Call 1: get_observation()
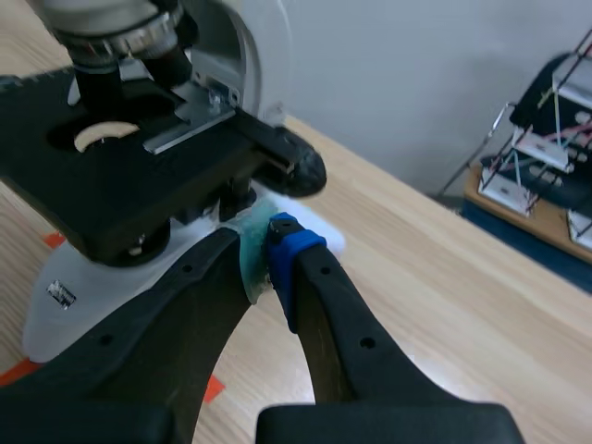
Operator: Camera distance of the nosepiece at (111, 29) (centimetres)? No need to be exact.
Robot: 16 cm, roughly.
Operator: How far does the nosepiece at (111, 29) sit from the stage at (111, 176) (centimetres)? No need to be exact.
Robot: The distance is about 7 cm.
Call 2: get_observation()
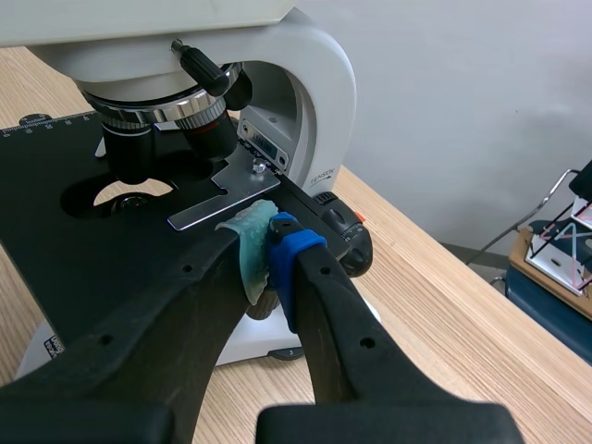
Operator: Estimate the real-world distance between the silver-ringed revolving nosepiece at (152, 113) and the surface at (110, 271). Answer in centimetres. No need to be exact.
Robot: About 7 cm apart.
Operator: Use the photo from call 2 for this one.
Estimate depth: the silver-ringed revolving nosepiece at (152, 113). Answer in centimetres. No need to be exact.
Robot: I'd say 14 cm.
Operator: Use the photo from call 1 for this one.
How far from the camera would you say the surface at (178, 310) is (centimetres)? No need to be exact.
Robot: Somewhere near 8 cm.
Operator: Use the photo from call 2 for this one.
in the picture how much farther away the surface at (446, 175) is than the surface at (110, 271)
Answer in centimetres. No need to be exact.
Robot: My estimate is 115 cm.
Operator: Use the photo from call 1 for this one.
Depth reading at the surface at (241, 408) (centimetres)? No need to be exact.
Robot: About 30 cm.
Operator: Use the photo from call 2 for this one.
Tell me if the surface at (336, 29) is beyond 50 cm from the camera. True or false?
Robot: true
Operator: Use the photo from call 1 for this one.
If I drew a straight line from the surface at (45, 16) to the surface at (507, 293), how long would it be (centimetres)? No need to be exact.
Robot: approx 50 cm
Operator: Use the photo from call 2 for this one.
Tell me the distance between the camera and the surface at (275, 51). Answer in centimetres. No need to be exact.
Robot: It's 16 cm away.
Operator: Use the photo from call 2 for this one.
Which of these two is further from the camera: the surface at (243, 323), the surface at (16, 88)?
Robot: Probably the surface at (16, 88).
